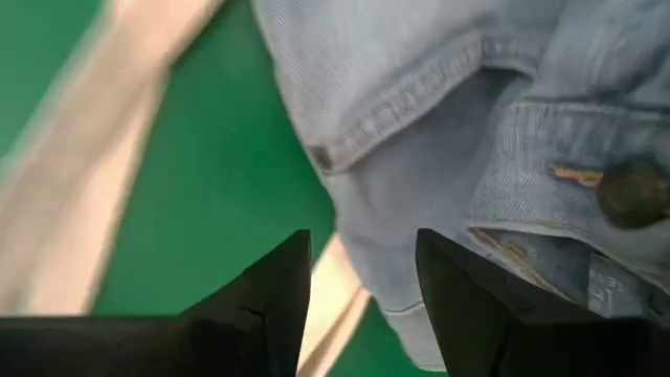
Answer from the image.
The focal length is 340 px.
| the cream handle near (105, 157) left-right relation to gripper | left |
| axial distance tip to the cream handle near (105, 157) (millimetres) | 48 |
